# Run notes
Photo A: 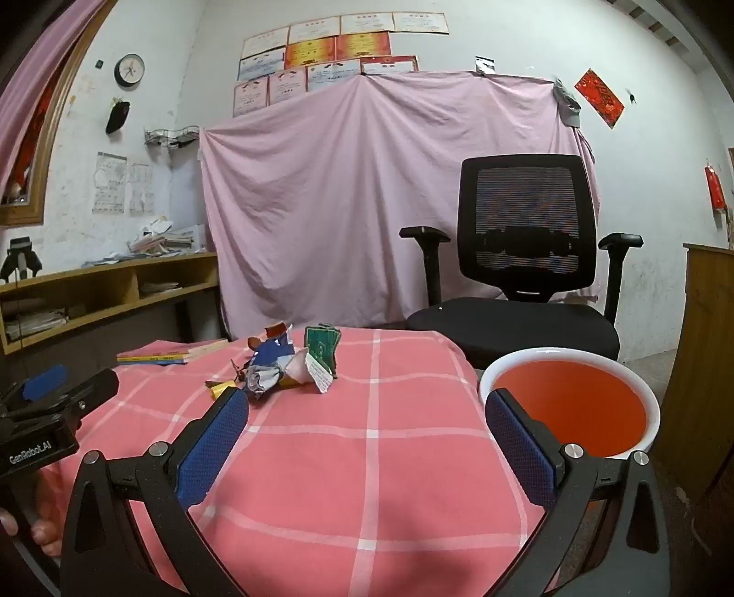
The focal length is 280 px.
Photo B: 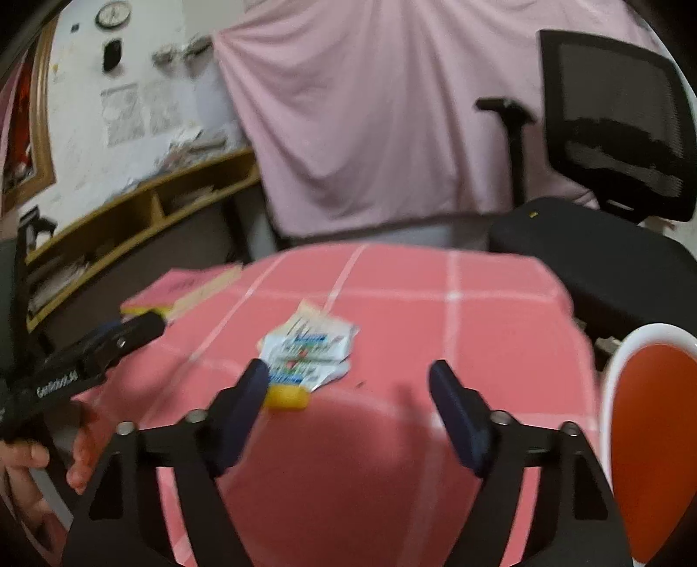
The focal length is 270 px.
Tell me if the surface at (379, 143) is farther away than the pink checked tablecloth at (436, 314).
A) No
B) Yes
B

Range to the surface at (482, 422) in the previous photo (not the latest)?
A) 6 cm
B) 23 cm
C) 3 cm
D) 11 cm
B

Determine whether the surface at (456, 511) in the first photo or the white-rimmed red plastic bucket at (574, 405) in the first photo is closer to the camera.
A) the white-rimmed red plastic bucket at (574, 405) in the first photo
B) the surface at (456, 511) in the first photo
B

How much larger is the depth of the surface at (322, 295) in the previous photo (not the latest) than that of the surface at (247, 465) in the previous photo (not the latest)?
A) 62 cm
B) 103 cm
B

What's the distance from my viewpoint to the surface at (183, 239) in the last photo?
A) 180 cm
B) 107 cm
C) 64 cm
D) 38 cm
B

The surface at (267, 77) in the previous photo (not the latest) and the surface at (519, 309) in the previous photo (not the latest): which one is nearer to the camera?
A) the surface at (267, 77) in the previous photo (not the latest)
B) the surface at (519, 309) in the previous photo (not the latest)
B

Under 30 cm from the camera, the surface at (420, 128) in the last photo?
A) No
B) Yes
A

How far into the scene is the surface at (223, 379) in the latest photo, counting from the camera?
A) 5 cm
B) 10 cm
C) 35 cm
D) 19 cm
D

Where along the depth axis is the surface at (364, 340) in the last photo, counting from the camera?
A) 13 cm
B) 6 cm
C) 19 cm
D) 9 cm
C

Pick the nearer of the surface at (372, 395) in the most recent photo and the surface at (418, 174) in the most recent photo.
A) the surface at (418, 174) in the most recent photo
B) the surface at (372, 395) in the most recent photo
B

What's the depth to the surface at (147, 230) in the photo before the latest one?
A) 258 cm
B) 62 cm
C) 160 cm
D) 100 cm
D

